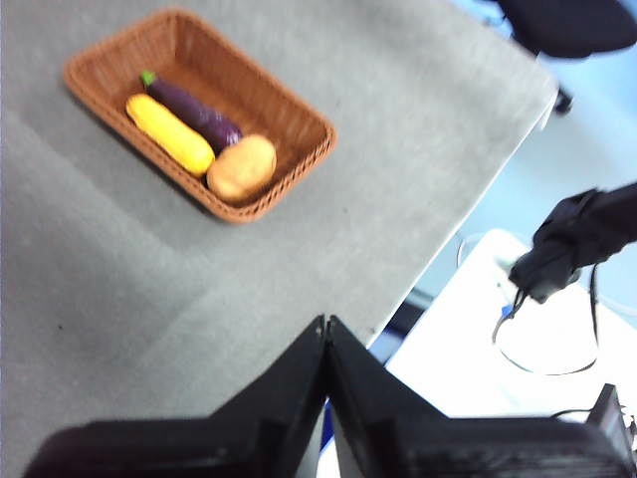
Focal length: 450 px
Depth estimate for the dark purple eggplant seen at (194, 112), please.
Around 55.5cm.
What's the z-distance of the long yellow vegetable seen at (170, 134) from the camera?
52.9cm, roughly.
How much distance separates the camera from the potato seen at (241, 167)?
Approximately 51.8cm.
what's the real distance the long yellow vegetable seen at (170, 134) to the potato seen at (241, 167)
They're about 9.3cm apart.
please estimate depth for the spot at (220, 106)
61.7cm or so.
Is it the case that the spot at (378, 195) is closer to the camera than the spot at (79, 414)?
no
Give me the depth of the spot at (4, 415).
I'd say 41.4cm.
